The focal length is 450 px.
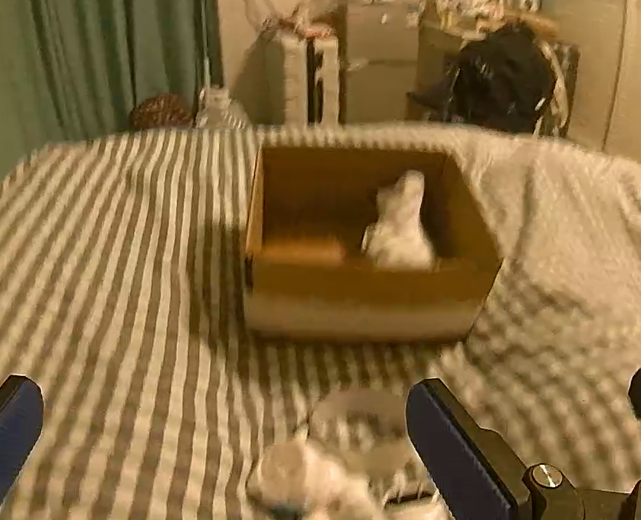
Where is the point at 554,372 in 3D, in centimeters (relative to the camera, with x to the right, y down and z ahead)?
(17.9, 8.1, 29.6)

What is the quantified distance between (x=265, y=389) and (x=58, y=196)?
0.27 metres

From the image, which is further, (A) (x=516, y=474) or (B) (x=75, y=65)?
(B) (x=75, y=65)

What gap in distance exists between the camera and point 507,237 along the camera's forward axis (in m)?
0.48

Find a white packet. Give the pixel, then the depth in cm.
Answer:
(399,222), 44.6 cm

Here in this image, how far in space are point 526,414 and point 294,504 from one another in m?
0.17

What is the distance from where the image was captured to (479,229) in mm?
396

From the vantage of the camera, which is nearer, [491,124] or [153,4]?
[491,124]

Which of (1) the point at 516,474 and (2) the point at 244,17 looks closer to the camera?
(1) the point at 516,474

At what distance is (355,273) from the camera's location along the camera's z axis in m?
0.34

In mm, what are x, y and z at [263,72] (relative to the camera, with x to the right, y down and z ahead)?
(-267, -973, 2171)

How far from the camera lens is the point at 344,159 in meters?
0.47

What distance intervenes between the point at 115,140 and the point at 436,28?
2.00m

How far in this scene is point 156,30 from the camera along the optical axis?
198.0cm

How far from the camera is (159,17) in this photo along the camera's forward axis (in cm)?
195.1

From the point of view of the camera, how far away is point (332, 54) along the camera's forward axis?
1.82m

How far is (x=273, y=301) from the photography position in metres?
0.35

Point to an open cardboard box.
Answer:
[368, 291]

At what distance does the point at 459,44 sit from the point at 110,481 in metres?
2.25
